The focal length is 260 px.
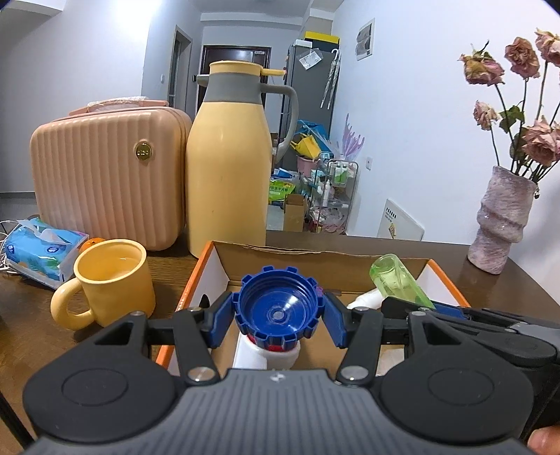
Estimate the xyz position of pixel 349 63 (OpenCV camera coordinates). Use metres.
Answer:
(0.680, -1.653, 2.085)

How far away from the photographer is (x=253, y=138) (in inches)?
14.00

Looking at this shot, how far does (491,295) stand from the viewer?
390mm

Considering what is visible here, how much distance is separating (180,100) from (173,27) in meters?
1.24

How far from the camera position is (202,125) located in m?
0.34

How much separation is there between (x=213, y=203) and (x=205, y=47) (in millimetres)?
4549

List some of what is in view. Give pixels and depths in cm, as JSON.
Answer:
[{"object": "yellow thermos jug", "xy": [228, 161], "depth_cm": 35.0}, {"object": "yellow mug", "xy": [110, 281], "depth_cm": 22.5}, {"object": "blue cap", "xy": [279, 307], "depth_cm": 15.2}]

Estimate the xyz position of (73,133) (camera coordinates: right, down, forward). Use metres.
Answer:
(-0.317, -0.154, 0.288)

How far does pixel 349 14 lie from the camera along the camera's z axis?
1.94m

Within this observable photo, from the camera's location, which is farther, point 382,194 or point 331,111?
point 331,111

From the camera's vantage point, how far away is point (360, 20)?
1695 mm

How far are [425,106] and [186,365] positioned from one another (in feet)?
4.57

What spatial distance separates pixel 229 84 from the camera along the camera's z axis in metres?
0.32

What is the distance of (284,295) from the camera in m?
0.16

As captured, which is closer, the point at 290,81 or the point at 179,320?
the point at 179,320

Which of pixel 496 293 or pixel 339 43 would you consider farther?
pixel 339 43

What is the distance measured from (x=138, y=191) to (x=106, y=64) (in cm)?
264.5

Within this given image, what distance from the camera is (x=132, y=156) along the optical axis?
1.060 feet
